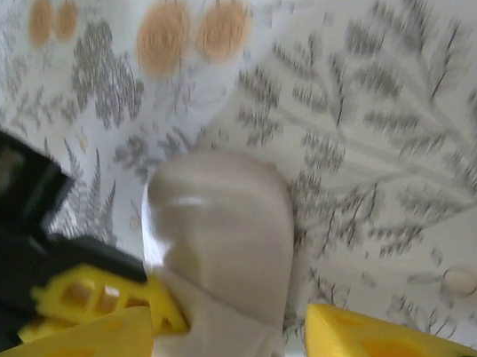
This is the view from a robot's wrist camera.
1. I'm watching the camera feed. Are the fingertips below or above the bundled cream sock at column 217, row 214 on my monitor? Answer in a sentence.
In the photo, the fingertips are below the bundled cream sock at column 217, row 214.
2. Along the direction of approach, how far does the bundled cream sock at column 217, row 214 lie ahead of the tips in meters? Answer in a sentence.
I'd say 0.070 m.
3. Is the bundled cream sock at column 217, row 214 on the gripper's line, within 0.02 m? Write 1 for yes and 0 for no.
1
